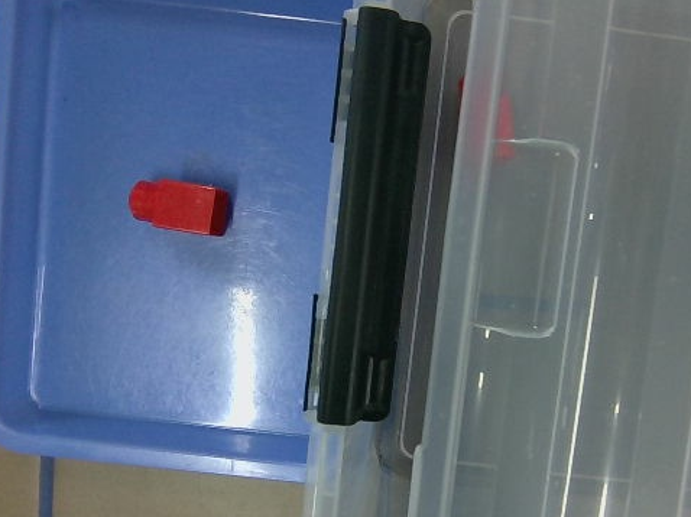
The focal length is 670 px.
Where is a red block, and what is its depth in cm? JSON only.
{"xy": [172, 204], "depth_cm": 42.8}
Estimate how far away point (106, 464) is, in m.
0.472
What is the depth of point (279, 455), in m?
0.454
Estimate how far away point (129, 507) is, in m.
0.476
